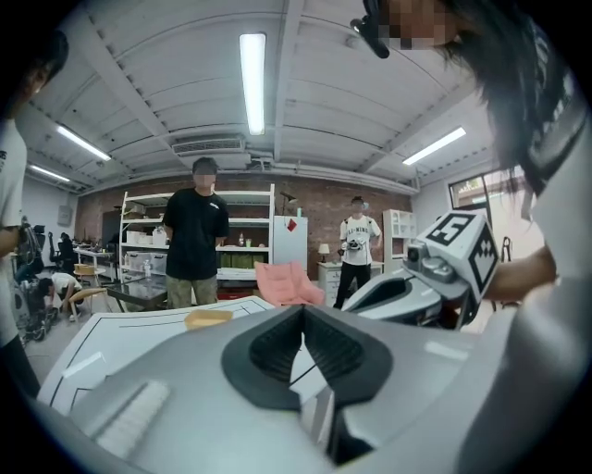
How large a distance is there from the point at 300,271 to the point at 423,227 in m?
3.788

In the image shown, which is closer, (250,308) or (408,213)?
(250,308)

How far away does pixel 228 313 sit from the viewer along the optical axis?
471mm

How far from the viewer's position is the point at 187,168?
238.7cm

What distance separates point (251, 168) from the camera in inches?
103.28

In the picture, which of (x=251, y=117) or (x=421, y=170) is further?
(x=421, y=170)

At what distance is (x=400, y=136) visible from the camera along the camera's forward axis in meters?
1.796

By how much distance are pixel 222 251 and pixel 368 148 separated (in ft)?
11.043

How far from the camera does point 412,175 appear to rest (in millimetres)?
3061

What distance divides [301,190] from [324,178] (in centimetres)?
56.0

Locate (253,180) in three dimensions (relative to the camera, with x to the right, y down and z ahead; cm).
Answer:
(-93.9, -119.7, 275.0)

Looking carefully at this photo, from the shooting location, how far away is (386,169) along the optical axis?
3.002 metres

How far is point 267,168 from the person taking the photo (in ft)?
8.585

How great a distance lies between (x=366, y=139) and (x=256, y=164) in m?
2.203

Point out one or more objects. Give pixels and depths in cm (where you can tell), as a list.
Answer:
- table [142, 293]
- container [208, 319]: 45.4 cm

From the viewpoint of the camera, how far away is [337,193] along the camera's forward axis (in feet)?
10.167

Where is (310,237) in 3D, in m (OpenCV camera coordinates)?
(0.249, 0.015, 2.930)

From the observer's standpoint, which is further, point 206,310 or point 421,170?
point 421,170
